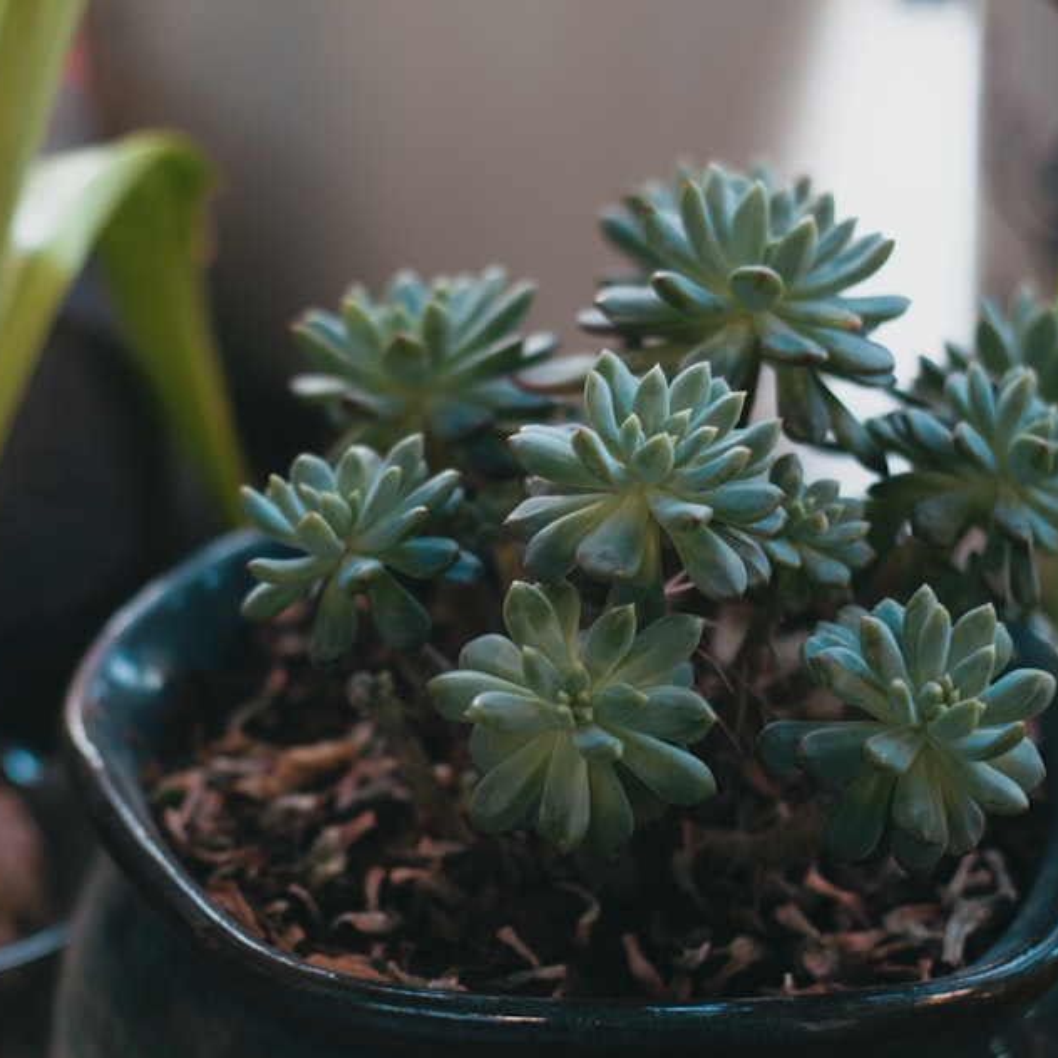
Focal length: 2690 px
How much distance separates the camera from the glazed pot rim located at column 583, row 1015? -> ~364mm
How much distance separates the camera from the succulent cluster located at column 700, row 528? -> ~369mm
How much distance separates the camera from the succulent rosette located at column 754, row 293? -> ~393mm
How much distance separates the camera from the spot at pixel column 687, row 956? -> ~394mm
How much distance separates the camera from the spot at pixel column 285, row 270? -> ~791mm
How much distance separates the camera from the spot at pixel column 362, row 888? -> ~420mm
